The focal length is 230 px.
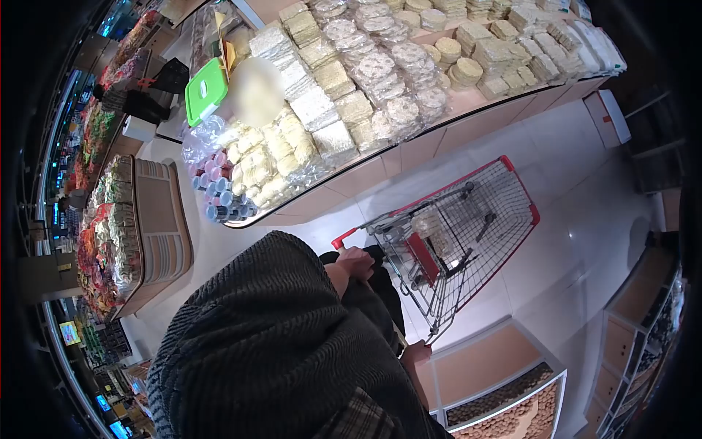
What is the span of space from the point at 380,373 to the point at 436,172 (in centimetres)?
151.3

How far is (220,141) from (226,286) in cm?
82.1

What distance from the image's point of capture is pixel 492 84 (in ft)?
2.312

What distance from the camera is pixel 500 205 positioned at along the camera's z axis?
3.343ft

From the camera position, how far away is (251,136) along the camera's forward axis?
2.543ft

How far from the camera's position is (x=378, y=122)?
30.80 inches

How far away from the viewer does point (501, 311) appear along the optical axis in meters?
1.370

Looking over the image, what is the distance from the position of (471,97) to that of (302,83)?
0.747 m

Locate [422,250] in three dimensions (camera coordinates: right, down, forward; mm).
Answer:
(317, 109, 1013)

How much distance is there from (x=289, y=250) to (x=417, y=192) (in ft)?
4.758

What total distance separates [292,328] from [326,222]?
4.876 feet

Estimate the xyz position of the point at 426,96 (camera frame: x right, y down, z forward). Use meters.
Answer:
(0.270, -0.491, 0.714)

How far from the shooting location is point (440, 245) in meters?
1.026

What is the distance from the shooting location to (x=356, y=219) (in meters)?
1.592

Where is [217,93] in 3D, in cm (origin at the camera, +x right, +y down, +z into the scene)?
(-54.6, -53.3, 65.2)

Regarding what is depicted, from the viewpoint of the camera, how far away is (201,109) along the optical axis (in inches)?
26.21

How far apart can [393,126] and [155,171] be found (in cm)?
263.6

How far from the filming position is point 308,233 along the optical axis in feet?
5.412
